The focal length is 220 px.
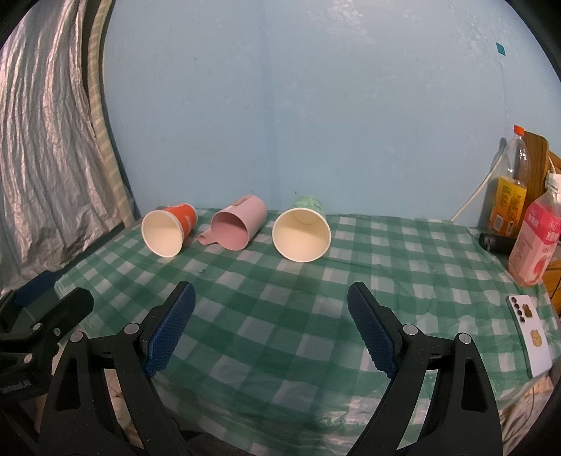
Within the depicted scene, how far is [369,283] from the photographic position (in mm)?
272

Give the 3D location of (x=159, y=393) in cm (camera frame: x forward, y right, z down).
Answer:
(14.8, -11.2, 16.5)

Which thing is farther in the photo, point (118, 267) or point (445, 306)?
point (118, 267)

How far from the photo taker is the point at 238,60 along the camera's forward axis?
35.1 cm

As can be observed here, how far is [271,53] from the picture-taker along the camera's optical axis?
329mm

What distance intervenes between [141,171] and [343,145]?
0.568 m

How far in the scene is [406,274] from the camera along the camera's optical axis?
277mm

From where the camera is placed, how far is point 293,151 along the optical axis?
42.5cm

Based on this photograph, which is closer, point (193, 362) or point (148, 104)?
point (193, 362)

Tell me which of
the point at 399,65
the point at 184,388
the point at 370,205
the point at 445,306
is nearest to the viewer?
the point at 184,388

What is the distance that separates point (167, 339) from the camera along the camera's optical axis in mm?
72

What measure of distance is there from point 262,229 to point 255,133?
0.203 m

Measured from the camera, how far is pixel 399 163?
370 millimetres

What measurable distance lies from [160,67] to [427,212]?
0.740m

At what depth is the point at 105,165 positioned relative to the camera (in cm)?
50.2

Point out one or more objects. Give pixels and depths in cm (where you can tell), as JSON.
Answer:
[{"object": "green paper cup", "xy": [302, 234], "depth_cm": 37.3}, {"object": "pink plastic mug", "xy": [238, 227]}, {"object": "white phone", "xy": [531, 337]}, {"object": "orange drink", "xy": [508, 196]}, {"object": "red paper cup", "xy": [169, 232], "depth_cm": 38.5}]

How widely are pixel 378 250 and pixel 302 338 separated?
0.213 metres

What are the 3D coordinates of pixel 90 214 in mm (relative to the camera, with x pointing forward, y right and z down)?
(495, -560, -42)
